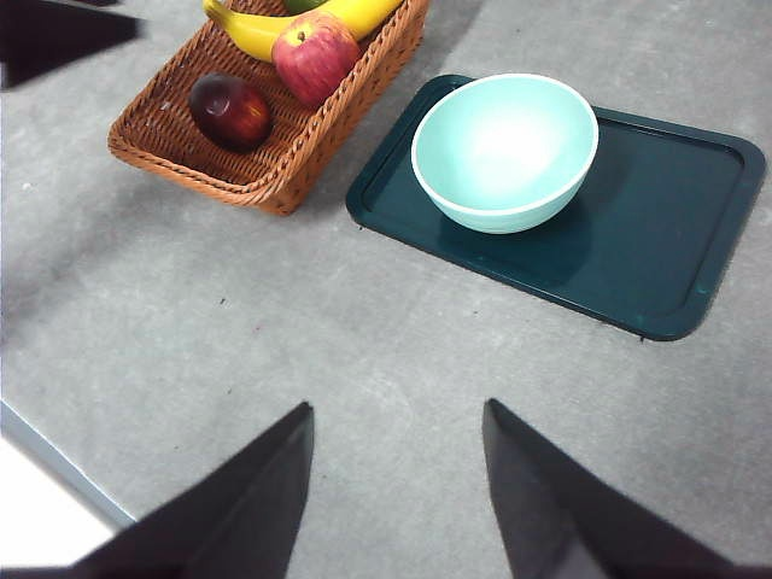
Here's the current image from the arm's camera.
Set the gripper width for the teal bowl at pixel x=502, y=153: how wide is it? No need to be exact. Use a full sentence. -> The breadth of the teal bowl at pixel x=502, y=153 is about 12 cm.
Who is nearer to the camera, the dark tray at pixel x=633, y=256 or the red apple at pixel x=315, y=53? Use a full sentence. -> Comparing the dark tray at pixel x=633, y=256 and the red apple at pixel x=315, y=53, the smaller distance from the camera belongs to the dark tray.
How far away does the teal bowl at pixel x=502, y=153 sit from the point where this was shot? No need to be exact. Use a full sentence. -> Looking through the camera, the teal bowl at pixel x=502, y=153 is about 41 cm away.
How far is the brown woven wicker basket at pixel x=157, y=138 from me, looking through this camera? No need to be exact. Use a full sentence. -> The brown woven wicker basket at pixel x=157, y=138 is at a depth of 49 cm.
